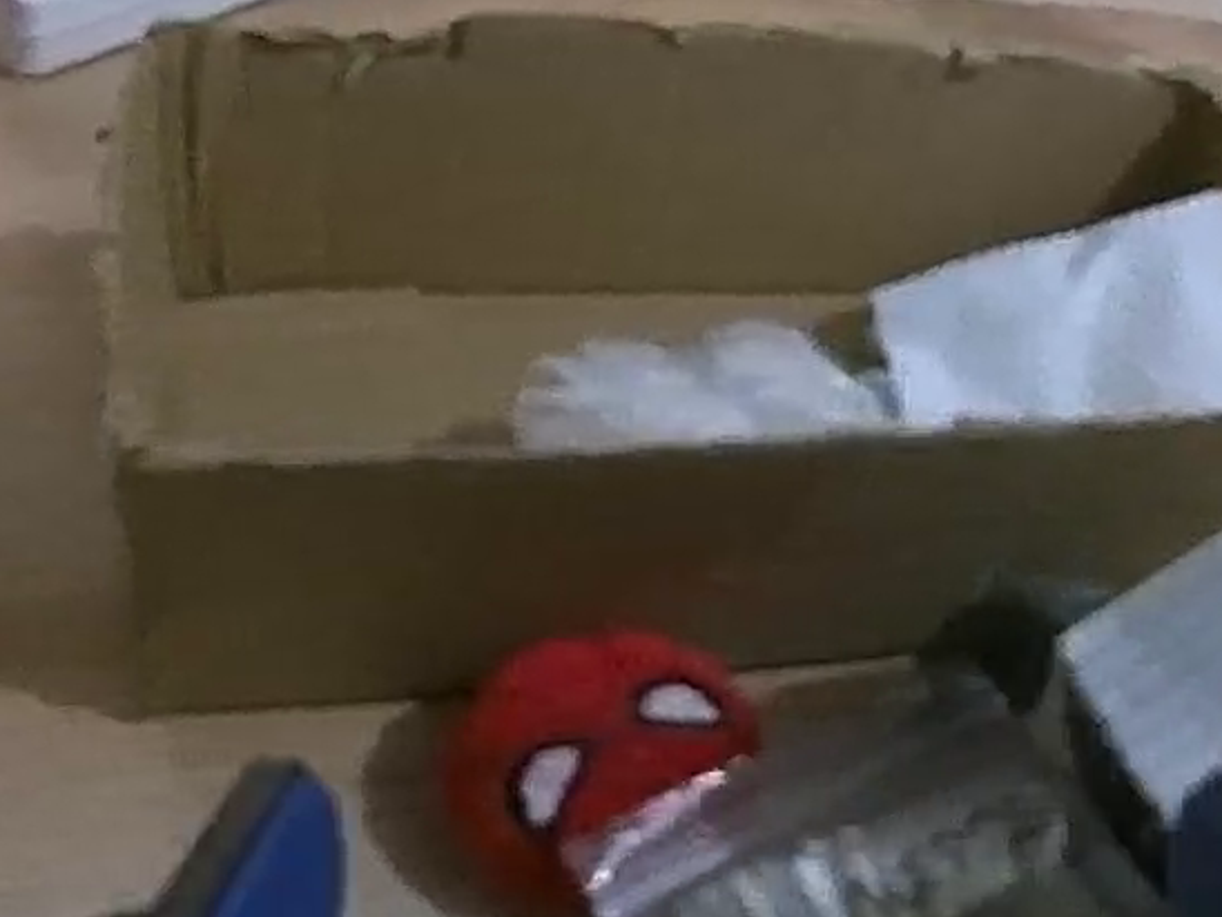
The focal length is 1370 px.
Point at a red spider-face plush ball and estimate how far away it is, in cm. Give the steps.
Pixel: (612, 761)
Edge pixels: (466, 860), (690, 645)
Apparent size = √((690 − 466)² + (860 − 645)²) = 310 px
Real size ≈ 4.9 cm
Depth = focal length × real size ÷ apparent size = 1370 × 4.9 ÷ 310 = 21.7 cm
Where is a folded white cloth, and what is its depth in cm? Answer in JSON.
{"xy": [1091, 338], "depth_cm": 31.0}
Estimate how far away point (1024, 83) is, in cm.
32.3
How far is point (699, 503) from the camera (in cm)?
20.1
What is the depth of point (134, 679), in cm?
21.7
